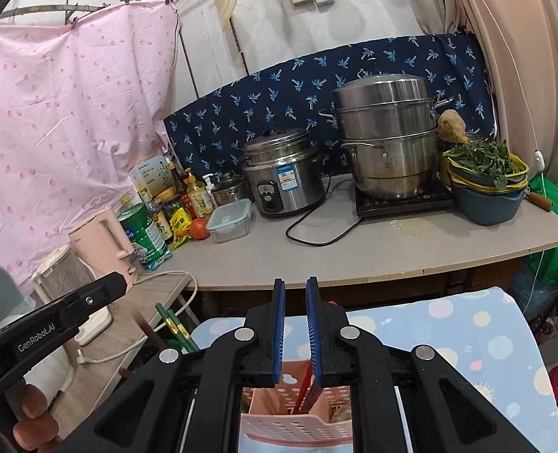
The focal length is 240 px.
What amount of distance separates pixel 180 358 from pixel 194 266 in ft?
2.215

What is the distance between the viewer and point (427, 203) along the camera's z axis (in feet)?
1.789

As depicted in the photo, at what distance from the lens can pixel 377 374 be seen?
53 mm

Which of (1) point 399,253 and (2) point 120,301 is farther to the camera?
(2) point 120,301

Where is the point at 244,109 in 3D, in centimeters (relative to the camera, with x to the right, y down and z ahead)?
(-14.9, -48.7, 92.6)

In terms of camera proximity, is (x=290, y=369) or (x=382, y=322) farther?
(x=382, y=322)

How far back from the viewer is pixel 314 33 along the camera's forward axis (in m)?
0.782

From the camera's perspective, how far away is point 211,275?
0.626 meters

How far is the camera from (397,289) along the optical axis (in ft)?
1.650

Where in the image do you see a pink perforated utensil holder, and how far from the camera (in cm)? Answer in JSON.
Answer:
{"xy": [293, 430], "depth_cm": 19.2}

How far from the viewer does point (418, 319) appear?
350mm

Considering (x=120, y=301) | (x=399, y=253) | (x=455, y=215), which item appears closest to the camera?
(x=399, y=253)

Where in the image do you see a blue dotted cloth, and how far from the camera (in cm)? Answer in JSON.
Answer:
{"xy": [450, 336], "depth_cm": 29.1}

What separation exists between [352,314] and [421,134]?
443 millimetres

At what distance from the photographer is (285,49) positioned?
0.848m

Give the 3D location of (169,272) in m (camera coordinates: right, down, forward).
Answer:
(-0.315, 0.131, 0.640)

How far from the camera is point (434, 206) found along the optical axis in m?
0.544

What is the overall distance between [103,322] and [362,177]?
0.788 metres

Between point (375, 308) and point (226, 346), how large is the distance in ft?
1.345
